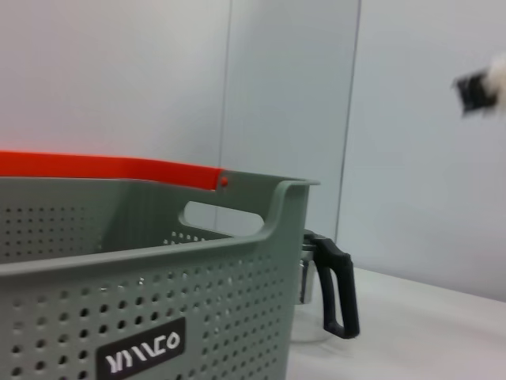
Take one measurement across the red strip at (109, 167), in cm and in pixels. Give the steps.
True span ≈ 2.3 cm
Edge pixels: (109, 178), (111, 157)
Apparent span = √((111 - 109)² + (178 - 157)²) = 21 px
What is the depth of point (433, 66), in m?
0.865
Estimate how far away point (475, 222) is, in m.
0.838
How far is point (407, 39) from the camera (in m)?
0.889
